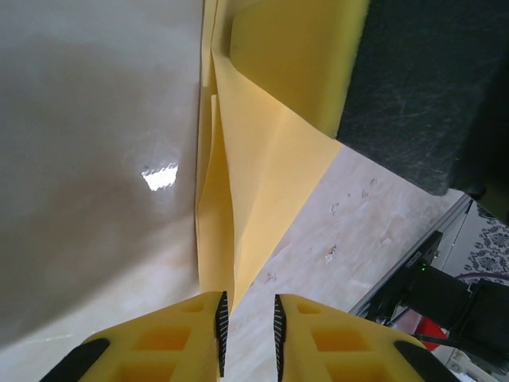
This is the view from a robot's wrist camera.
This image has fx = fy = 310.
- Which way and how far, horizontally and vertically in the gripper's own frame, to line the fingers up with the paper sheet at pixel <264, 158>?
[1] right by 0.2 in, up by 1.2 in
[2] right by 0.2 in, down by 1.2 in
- 1
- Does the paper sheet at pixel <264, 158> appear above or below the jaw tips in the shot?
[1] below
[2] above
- 2
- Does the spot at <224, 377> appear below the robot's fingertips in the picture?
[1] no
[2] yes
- 2
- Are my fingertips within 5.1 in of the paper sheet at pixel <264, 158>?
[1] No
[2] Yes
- 2
